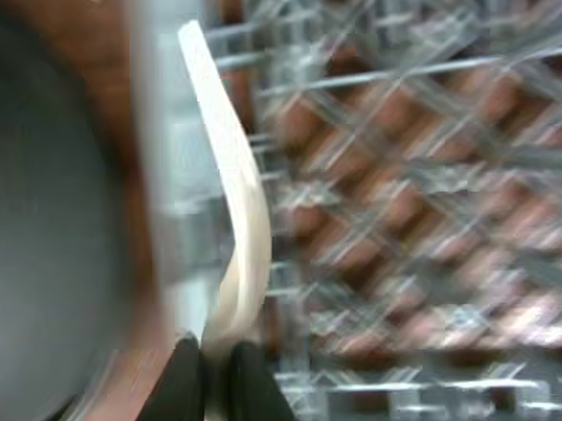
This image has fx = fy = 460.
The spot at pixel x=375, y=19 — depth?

0.246 m

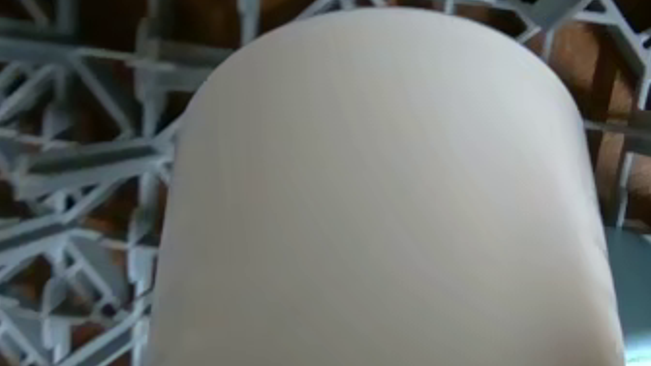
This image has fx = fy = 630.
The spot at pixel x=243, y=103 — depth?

0.083 m

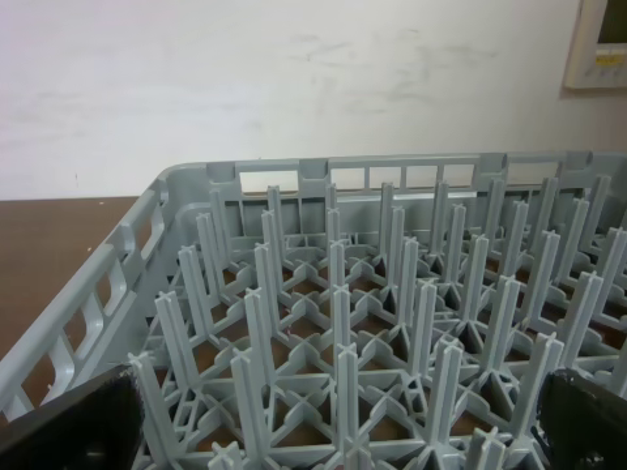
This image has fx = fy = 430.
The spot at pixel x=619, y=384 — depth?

0.231 m

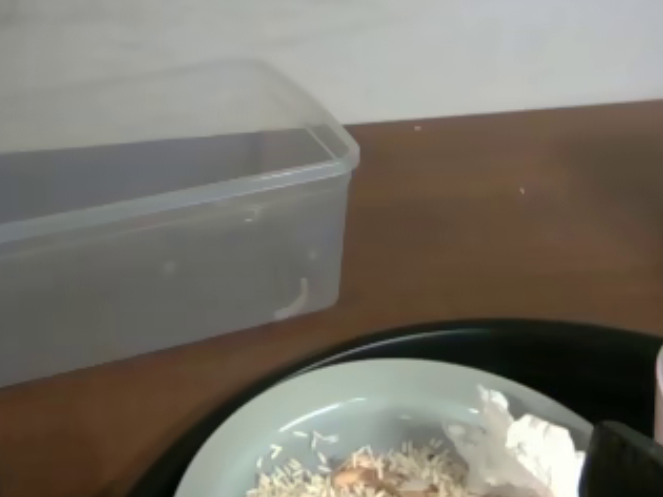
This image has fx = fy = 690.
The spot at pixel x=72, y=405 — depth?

0.331 m

